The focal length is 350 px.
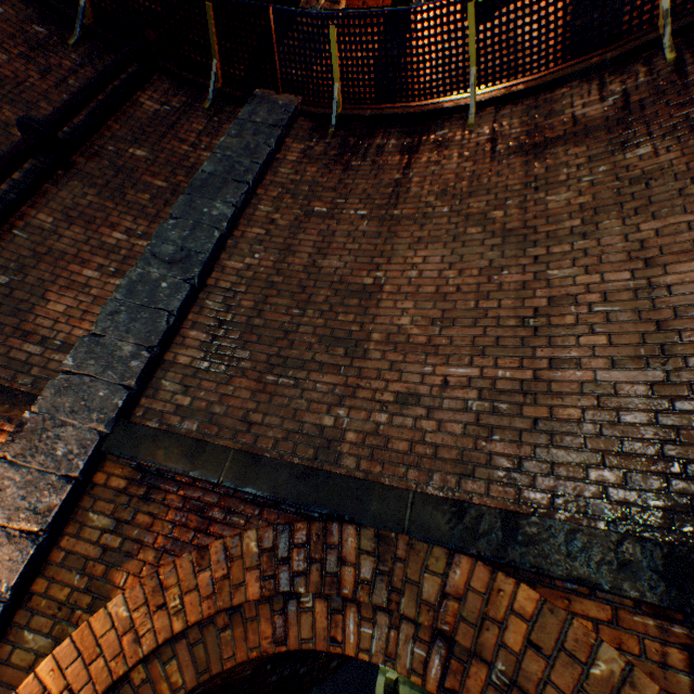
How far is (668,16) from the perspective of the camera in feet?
11.0

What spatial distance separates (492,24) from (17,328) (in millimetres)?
5853

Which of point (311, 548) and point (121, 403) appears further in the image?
point (121, 403)

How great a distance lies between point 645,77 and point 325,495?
195 inches

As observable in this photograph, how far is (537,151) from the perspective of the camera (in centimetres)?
365

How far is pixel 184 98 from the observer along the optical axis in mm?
5031

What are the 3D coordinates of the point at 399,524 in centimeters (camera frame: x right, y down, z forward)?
(33, 111, 217)

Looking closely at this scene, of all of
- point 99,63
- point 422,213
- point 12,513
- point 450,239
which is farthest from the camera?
point 99,63

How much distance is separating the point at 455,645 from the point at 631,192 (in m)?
3.52

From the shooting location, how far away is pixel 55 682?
2066 millimetres

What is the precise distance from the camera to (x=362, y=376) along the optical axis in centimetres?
291

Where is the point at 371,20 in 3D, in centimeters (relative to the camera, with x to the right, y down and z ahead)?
(29, -386, 410)

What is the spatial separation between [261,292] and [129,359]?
1345 millimetres

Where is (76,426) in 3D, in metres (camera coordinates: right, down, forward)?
(-2.15, 0.63, 2.75)

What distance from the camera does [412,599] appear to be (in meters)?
1.93

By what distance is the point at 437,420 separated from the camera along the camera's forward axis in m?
2.54

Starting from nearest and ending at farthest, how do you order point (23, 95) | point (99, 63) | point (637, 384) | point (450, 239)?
point (637, 384), point (450, 239), point (23, 95), point (99, 63)

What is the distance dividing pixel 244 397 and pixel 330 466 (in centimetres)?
99

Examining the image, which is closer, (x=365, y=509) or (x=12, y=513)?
(x=365, y=509)

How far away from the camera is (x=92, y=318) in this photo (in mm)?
3408

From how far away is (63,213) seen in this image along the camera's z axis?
3.85 meters

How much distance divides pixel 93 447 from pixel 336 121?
4876mm

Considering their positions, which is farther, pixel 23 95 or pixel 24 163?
pixel 23 95
